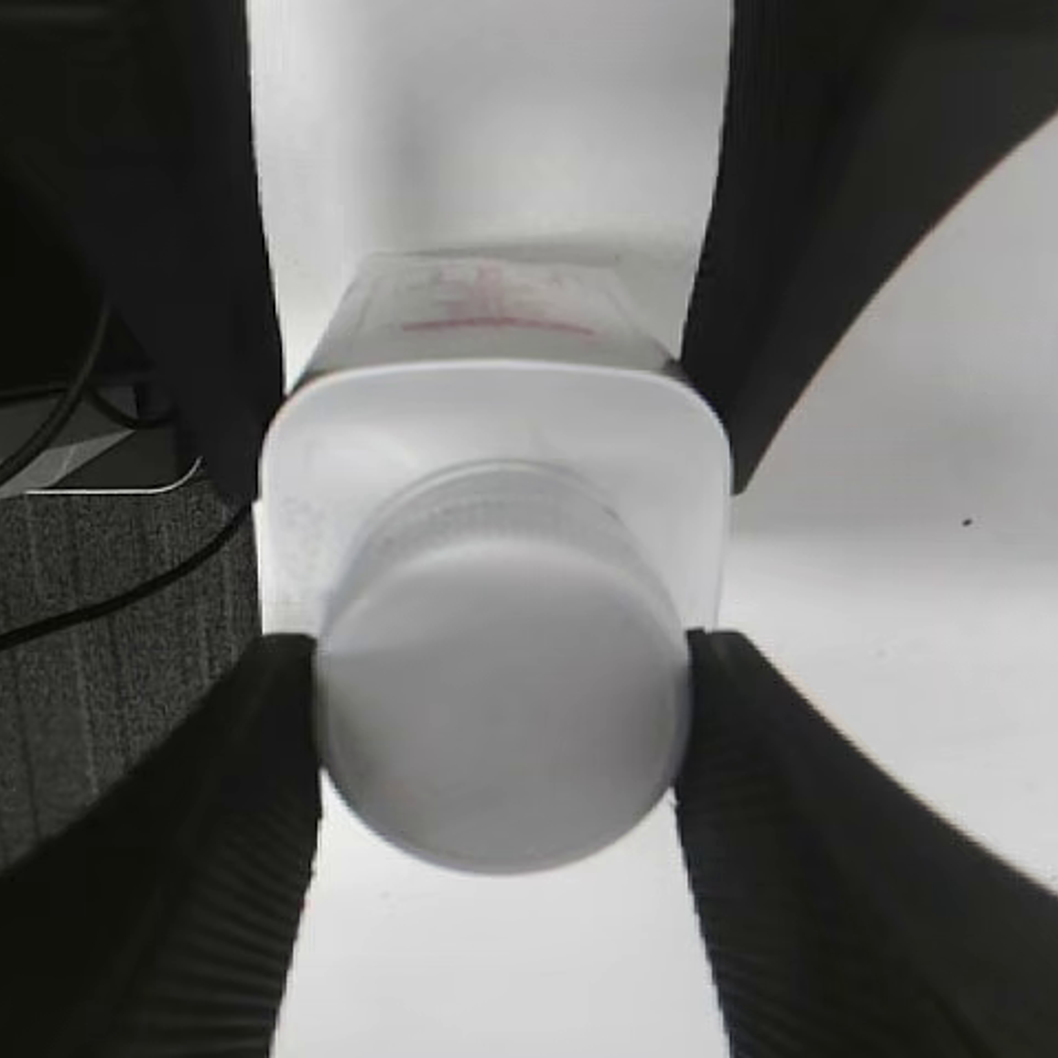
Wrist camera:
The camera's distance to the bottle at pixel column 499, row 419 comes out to thirteen centimetres.
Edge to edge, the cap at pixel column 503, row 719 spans four centimetres.
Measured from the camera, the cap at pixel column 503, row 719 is eleven centimetres away.
